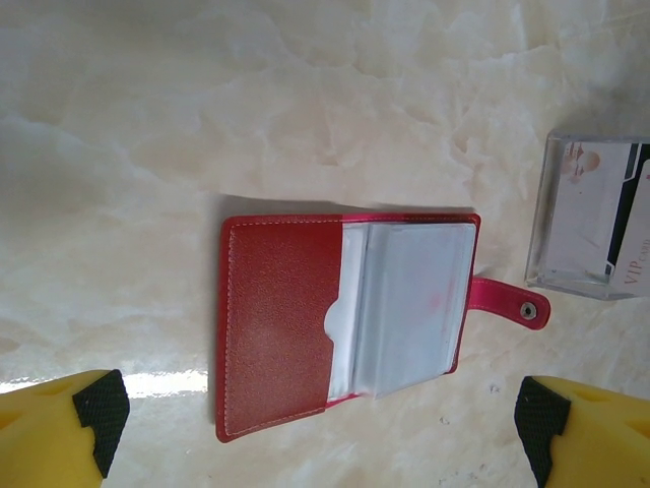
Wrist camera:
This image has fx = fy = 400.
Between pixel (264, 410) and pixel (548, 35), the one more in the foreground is pixel (264, 410).
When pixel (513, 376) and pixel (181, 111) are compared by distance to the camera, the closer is pixel (181, 111).
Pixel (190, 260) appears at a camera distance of 16.3 centimeters.
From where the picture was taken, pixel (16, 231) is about 13.2 centimeters away.
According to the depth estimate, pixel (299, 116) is 17.2 centimeters from the camera.
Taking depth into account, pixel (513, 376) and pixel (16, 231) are 32.3 centimeters apart.
